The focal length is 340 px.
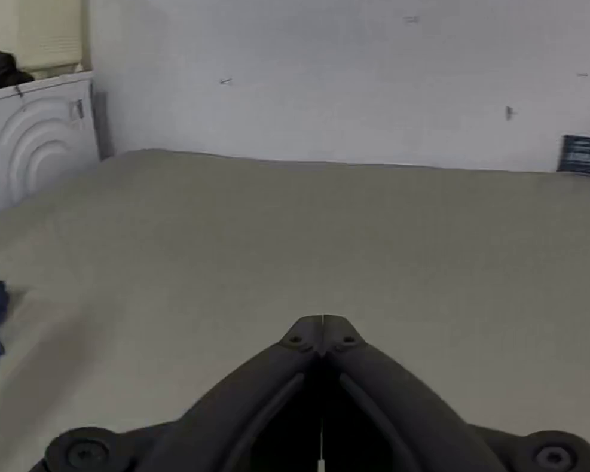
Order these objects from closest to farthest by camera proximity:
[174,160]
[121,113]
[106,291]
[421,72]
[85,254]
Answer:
[106,291]
[85,254]
[421,72]
[174,160]
[121,113]

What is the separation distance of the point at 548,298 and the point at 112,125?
5.313ft

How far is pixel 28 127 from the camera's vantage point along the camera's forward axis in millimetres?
902

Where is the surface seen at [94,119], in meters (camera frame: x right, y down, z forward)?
(-0.859, -0.445, 1.225)

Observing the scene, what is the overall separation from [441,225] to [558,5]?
0.861m

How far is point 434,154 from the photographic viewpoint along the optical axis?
3.372 feet

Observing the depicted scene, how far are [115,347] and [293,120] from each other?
3.017 ft

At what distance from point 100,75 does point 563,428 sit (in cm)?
175.4

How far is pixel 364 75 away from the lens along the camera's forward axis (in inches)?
38.11

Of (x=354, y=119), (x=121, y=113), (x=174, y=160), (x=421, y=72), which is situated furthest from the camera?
(x=121, y=113)

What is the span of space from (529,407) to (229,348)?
0.346 m

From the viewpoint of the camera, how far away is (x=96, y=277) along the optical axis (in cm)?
52.7

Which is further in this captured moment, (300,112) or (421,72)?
(300,112)

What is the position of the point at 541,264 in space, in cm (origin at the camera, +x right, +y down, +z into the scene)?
(41.8, 6.9, 48.4)

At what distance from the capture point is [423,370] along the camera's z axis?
0.354 metres

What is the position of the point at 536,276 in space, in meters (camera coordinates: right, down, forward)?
(0.385, 0.084, 0.460)

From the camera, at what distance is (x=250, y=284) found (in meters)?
0.517

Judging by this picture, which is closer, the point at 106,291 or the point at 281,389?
the point at 281,389

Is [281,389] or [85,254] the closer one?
[281,389]

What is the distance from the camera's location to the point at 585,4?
626 mm

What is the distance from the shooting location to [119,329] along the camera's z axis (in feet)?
1.396

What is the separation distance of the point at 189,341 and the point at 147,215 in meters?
0.420

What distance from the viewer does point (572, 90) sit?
2.571 ft
